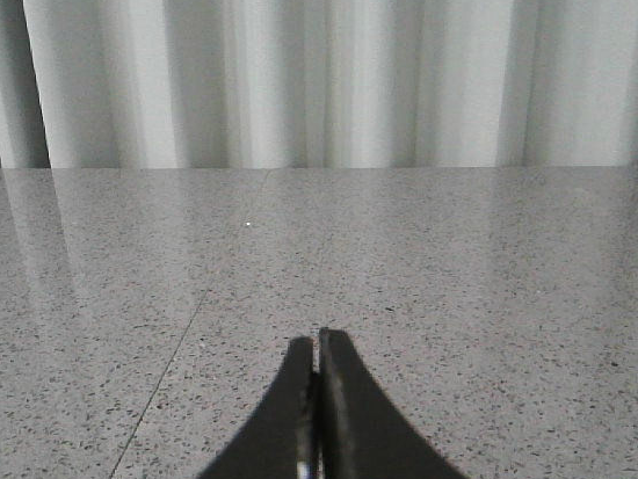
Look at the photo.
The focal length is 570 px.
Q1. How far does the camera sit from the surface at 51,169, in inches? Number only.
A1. 27.8

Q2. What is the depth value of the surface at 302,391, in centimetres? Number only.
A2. 9.0

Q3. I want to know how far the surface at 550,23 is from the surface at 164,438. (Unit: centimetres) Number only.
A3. 60.3

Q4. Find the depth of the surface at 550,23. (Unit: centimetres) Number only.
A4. 64.2

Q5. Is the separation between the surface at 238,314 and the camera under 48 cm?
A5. yes

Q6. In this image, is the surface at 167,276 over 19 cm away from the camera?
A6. yes

